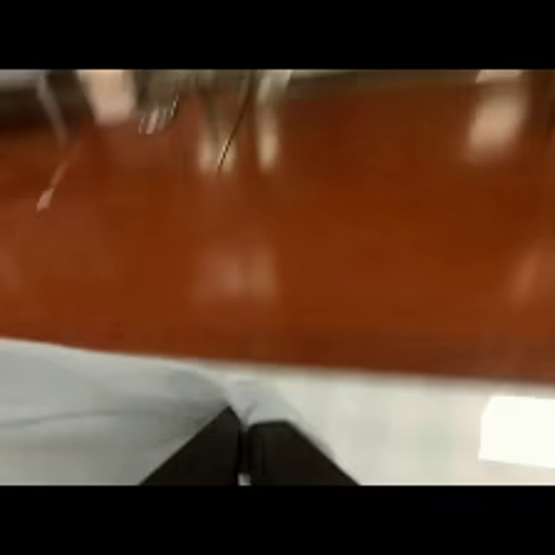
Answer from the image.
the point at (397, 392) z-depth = 72.0 cm
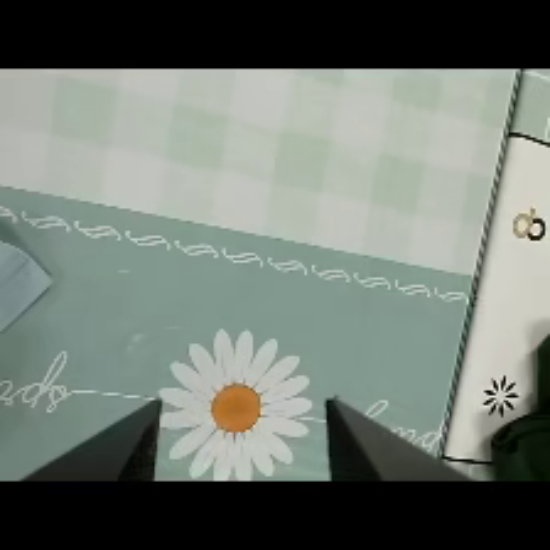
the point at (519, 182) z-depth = 46.2 cm
